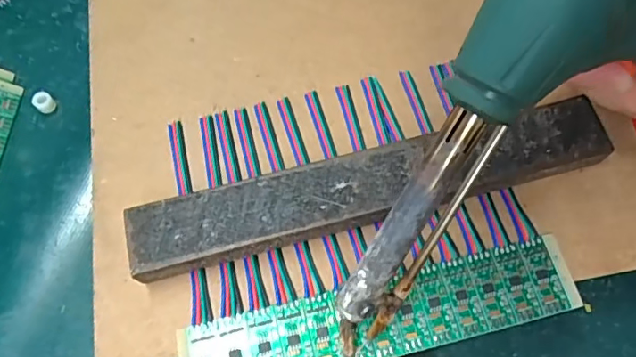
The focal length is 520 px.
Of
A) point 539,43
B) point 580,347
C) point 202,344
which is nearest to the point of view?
point 539,43

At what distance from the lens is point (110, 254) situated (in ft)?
0.743

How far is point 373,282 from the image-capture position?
0.180m

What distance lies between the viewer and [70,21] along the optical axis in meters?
0.316

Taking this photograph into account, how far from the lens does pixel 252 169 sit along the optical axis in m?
0.239

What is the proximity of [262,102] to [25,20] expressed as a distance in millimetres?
172

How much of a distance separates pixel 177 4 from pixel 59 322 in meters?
0.170

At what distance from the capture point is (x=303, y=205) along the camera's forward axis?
8.47 inches

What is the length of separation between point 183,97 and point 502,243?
0.165 metres

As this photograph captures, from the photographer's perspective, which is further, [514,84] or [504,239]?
[504,239]

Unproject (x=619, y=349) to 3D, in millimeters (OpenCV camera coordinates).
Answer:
(143, 81, 239)

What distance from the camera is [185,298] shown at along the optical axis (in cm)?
21.8

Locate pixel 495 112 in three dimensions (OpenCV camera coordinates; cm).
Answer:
(5.3, -2.0, 15.3)

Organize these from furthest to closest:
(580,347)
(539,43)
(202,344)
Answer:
1. (580,347)
2. (202,344)
3. (539,43)

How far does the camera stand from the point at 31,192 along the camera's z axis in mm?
274

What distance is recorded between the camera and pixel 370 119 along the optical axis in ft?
0.809

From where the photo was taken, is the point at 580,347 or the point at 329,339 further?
the point at 580,347

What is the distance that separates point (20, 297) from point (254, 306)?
0.402 ft

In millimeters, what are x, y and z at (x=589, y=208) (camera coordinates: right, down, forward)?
(123, 14, 229)

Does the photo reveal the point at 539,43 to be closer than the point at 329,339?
Yes

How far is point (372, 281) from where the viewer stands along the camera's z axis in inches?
7.10

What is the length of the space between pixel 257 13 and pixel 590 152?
0.178 meters

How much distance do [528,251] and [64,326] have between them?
0.216m
